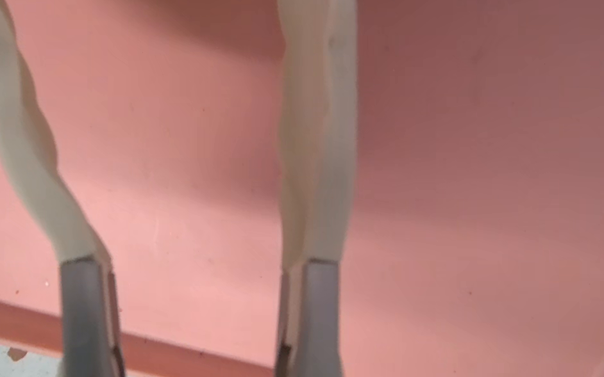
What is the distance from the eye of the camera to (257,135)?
0.465 feet

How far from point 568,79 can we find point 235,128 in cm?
10.0

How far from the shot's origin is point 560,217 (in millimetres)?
163

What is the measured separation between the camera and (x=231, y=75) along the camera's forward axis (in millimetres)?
135

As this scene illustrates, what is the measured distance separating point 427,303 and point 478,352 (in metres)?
0.03

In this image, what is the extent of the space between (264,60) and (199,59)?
2.0 cm

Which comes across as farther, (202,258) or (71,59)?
(202,258)

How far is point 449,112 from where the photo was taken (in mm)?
148

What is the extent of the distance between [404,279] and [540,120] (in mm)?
62

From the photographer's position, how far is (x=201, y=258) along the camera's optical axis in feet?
0.50

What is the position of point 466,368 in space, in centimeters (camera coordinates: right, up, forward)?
(5.9, -6.4, 17.8)

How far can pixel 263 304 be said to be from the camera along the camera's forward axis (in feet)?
0.53

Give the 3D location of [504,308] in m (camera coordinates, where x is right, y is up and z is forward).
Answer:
(0.069, -0.040, 0.172)

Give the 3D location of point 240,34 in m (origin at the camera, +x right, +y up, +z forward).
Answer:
(-0.020, 0.044, 0.132)

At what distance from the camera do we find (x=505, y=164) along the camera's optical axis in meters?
0.15

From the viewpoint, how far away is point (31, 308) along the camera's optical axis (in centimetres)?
14.9

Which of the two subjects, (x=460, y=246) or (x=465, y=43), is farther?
(x=460, y=246)

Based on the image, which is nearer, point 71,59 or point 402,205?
point 71,59

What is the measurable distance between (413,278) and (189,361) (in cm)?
8.8

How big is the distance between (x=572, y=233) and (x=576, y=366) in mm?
52

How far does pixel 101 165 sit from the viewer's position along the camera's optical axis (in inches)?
5.41
